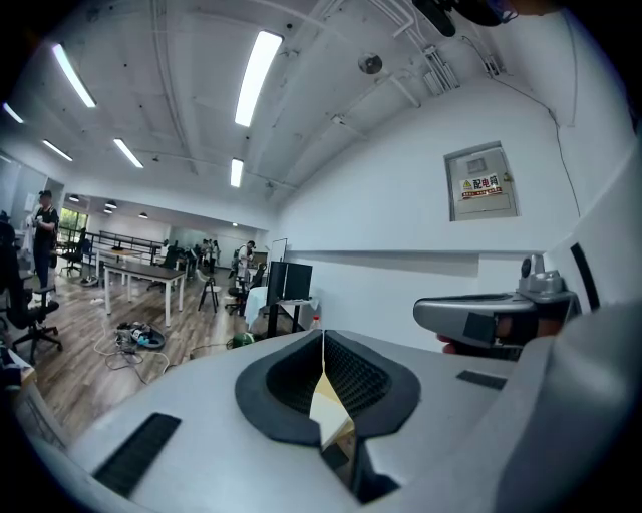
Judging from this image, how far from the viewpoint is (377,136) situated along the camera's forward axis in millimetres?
1517

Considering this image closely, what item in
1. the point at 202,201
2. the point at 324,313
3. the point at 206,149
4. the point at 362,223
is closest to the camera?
the point at 362,223

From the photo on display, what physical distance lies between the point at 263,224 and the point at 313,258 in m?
2.90

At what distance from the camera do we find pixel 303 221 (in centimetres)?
291.6

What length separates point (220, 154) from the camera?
109.83 inches

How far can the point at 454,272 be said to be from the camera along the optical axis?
2.874ft

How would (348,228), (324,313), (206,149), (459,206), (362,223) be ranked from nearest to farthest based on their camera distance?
(459,206) < (362,223) < (348,228) < (324,313) < (206,149)

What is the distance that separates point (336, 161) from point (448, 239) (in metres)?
2.07

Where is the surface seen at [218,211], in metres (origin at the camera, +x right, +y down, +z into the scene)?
(-3.090, -1.289, 3.956)

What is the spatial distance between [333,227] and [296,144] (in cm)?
178.9

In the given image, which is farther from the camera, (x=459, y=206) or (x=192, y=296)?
(x=192, y=296)

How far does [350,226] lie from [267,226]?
3.75m

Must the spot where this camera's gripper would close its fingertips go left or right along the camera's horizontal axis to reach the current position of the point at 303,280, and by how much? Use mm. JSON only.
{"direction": "left", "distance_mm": 242}

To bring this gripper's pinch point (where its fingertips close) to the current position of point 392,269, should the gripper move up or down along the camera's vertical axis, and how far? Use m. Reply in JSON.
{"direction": "down", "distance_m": 0.081}

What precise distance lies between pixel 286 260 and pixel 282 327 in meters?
1.69

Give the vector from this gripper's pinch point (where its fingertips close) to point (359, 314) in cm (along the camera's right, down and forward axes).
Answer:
(41.4, 60.3, 146.9)

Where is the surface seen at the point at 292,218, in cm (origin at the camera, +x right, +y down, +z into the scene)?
(-67.9, -84.6, 348.4)

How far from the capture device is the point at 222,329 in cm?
198.6

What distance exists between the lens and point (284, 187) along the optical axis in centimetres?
372.8

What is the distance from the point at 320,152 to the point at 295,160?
0.75m

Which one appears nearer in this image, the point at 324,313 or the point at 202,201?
the point at 324,313

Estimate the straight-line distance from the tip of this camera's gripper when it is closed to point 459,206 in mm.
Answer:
1236

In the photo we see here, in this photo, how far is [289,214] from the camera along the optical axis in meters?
3.73

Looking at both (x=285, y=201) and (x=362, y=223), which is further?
(x=285, y=201)

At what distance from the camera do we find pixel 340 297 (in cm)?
188.9

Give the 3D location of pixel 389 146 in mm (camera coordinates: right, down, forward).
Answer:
(738, -1169, 1352)

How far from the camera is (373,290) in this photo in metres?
1.48
